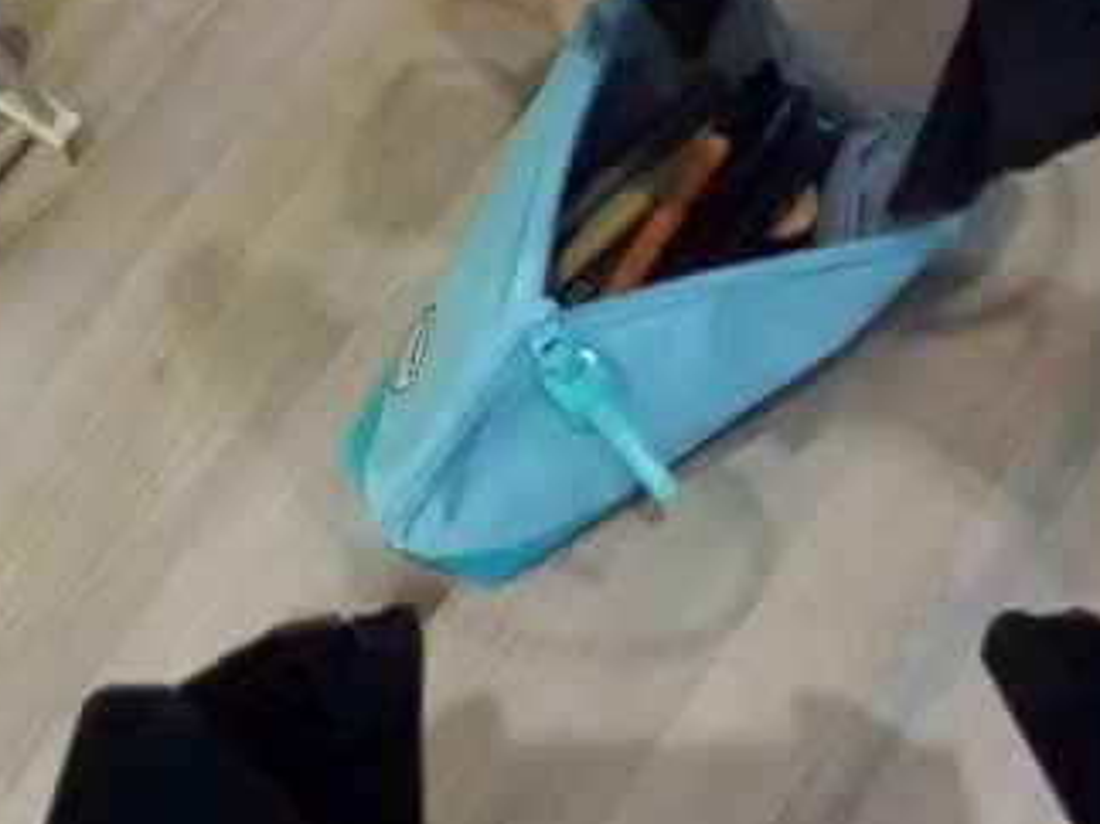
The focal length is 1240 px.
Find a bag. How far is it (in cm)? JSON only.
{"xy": [546, 403], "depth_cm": 38.6}
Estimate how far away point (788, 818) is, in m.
0.419
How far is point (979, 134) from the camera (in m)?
0.342
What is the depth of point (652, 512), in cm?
44.9
